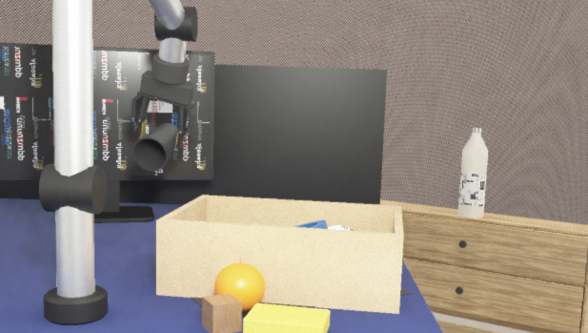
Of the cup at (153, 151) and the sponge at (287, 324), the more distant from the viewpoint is the cup.
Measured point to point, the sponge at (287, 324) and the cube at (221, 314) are 9 cm apart.
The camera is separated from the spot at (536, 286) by 223 cm.
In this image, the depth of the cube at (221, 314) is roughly 89 cm.
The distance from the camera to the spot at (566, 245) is 218 cm.
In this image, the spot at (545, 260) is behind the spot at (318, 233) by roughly 120 cm.
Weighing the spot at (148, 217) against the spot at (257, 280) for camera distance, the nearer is the spot at (257, 280).
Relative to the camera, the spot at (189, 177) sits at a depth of 171 cm.
